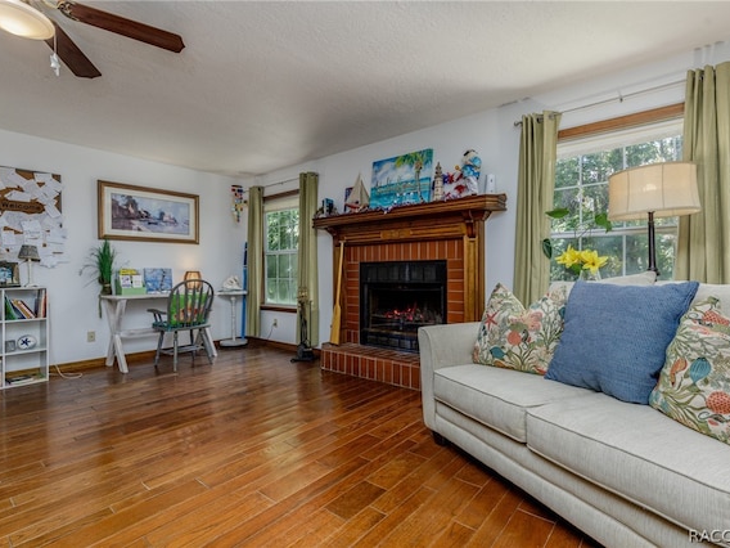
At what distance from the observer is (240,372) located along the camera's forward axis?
3.92 m

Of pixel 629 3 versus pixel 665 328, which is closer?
pixel 665 328

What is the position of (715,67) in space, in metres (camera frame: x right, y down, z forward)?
(2.10, -1.24, 2.27)

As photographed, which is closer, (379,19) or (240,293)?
(379,19)

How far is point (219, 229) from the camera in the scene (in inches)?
216

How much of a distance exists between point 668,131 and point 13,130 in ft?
18.2

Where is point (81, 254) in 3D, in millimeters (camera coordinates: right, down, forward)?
(-3027, -213, 4300)

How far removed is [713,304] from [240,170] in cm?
508

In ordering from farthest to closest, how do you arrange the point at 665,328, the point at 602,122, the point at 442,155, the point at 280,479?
the point at 442,155, the point at 602,122, the point at 280,479, the point at 665,328

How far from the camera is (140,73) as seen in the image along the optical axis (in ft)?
8.87

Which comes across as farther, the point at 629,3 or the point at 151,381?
the point at 151,381

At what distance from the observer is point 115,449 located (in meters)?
2.20

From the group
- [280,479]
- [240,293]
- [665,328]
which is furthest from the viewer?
[240,293]

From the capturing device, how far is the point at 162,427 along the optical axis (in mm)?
2516

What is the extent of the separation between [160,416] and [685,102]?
3974 millimetres

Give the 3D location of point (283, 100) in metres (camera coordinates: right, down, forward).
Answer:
(-0.65, -1.38, 3.14)

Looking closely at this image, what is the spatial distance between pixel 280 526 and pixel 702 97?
3.21 metres

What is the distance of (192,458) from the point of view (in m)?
2.08

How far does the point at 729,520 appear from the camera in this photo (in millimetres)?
915

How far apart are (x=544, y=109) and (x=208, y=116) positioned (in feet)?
9.17

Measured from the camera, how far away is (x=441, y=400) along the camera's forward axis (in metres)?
2.10

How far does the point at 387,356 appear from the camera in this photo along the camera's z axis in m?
3.56

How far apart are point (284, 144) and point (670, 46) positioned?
331 cm
